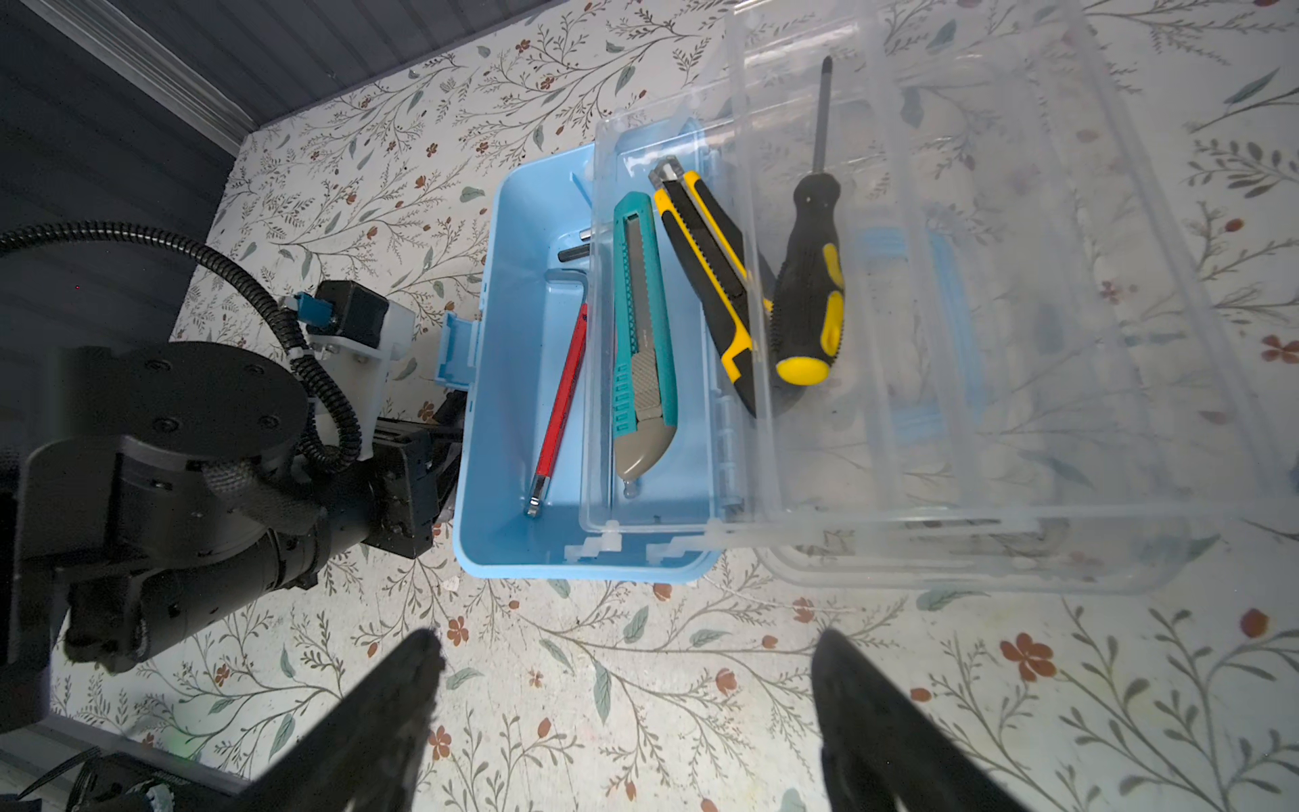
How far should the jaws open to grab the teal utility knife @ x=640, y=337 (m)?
The teal utility knife @ x=640, y=337: about 0.029 meters.

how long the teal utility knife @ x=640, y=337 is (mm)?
Estimated 156 millimeters.

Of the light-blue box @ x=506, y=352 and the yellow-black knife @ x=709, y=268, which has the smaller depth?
That's the yellow-black knife.

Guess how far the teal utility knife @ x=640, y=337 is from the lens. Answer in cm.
I'd say 24.0 centimeters.

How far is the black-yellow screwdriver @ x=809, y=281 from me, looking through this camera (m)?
The camera is 0.167 meters from the black-yellow screwdriver @ x=809, y=281.

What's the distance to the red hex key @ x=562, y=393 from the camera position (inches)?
Roughly 13.3 inches from the viewpoint.

